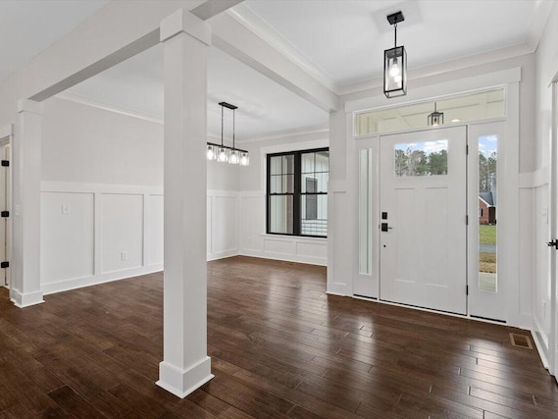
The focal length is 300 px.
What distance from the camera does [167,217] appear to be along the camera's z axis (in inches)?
77.6

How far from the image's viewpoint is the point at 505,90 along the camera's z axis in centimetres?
306

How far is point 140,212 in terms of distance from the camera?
518 centimetres

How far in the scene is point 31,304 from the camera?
3555 mm

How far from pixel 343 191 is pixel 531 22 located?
2.36m

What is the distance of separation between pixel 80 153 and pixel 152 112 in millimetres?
1310

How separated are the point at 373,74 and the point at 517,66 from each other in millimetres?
1392

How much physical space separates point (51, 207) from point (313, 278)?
393 cm

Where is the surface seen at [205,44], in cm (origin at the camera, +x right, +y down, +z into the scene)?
(-49, -111, 205)

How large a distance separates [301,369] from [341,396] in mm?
385

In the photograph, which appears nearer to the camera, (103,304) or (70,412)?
(70,412)

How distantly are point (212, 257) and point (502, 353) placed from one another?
17.2ft

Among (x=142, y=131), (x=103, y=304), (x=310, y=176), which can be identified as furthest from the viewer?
(x=310, y=176)

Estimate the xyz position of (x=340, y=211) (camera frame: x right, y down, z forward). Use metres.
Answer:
(0.83, 0.03, 4.05)

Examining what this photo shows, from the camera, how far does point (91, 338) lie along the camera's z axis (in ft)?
8.89

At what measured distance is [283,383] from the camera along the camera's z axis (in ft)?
6.64

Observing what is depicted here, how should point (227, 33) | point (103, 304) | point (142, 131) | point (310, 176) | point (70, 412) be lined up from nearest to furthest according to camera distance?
point (70, 412) < point (227, 33) < point (103, 304) < point (142, 131) < point (310, 176)

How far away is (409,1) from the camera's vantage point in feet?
7.75

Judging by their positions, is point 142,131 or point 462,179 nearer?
point 462,179

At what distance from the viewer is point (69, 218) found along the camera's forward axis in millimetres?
4311

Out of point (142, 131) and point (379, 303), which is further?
point (142, 131)

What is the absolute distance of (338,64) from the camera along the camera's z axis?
3.39m

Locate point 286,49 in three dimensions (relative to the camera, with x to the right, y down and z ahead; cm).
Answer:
(8, -159, 303)
